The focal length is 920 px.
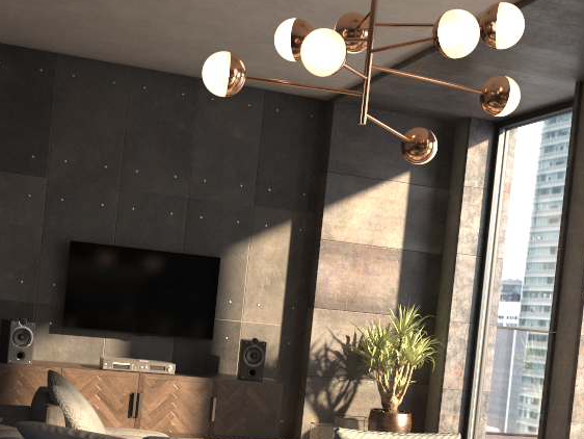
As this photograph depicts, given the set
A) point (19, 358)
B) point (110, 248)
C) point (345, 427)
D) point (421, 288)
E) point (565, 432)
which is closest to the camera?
point (345, 427)

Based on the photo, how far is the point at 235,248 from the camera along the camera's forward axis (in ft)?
26.4

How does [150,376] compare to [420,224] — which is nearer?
[150,376]

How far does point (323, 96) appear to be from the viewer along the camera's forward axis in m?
8.23

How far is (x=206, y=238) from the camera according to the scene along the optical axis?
796 centimetres

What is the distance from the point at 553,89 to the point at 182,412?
3.80 m

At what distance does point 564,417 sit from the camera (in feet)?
20.7

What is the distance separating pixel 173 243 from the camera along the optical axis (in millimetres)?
7873

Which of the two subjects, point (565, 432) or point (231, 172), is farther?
point (231, 172)

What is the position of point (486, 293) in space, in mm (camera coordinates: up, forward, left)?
(-658, 8104, -1727)

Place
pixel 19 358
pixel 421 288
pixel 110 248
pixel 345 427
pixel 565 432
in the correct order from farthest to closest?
pixel 421 288 > pixel 110 248 > pixel 19 358 > pixel 565 432 > pixel 345 427

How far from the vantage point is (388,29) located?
615 cm

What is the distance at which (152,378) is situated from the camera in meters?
7.23

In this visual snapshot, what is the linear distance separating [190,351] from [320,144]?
218cm

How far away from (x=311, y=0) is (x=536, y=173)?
283cm

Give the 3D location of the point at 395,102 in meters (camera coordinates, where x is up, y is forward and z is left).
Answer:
(0.98, 7.97, -0.88)

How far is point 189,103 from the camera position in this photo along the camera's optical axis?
26.2 feet

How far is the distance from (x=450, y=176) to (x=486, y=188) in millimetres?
404

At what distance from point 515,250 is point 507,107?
352 centimetres

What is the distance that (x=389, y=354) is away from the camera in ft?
26.1

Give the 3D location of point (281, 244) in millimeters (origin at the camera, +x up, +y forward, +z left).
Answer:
(-229, 8168, 97)

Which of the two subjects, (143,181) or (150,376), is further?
(143,181)

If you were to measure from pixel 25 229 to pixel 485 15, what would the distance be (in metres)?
4.69
